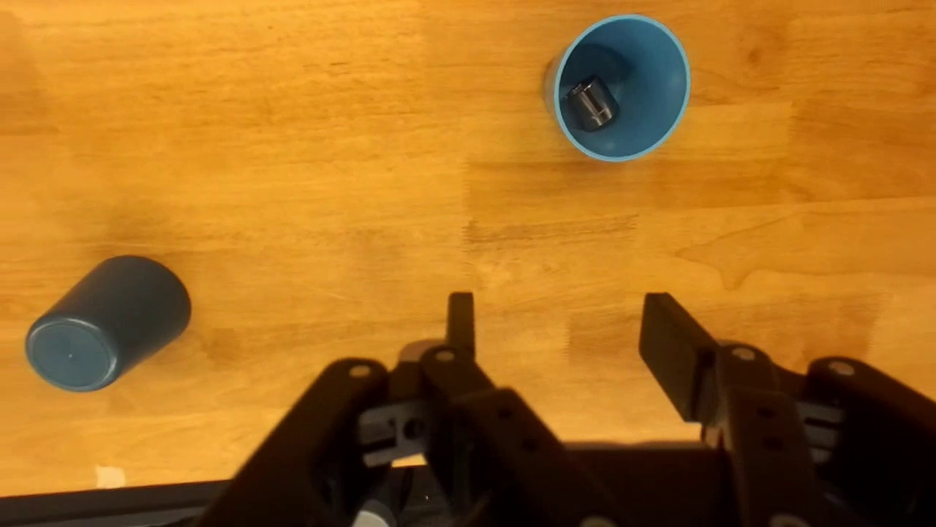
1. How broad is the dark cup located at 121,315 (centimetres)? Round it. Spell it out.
Seven centimetres.
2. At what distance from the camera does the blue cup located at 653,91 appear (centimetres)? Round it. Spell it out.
Thirty-three centimetres.
